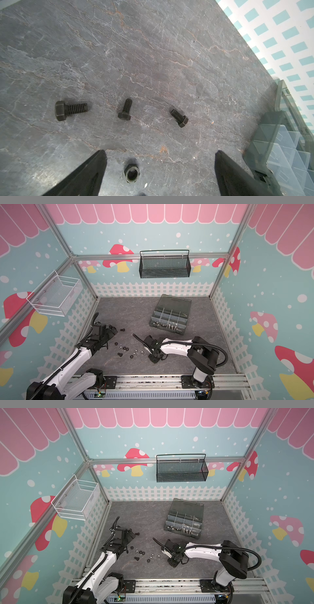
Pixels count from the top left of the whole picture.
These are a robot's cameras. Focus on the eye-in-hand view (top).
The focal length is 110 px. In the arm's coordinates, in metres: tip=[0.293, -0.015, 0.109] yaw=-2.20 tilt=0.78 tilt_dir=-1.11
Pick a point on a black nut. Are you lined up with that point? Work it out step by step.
Black nut: pixel (131, 173)
Spot straight below the gripper: (132, 139)
Error right in the image: about 0.001 m
Error up in the image: about -0.047 m
Image right, in the arm's axes = (cos(yaw), sin(yaw)) = (cos(-2.20), sin(-2.20)) = (-0.589, -0.808)
Image up, in the arm's axes = (-sin(yaw), cos(yaw)) = (0.808, -0.589)
Move = error right * image right + error up * image up = 0.001 * (-0.589, -0.808) + (-0.047) * (0.808, -0.589) = (-0.039, 0.027) m
Goal = tip + move = (0.293, -0.015) + (-0.039, 0.027) = (0.254, 0.012) m
Distance to move = sqrt((-0.039)^2 + 0.027^2) = 0.047 m
Lined up (within 0.02 m)? 0.047 >= 0.02, so no
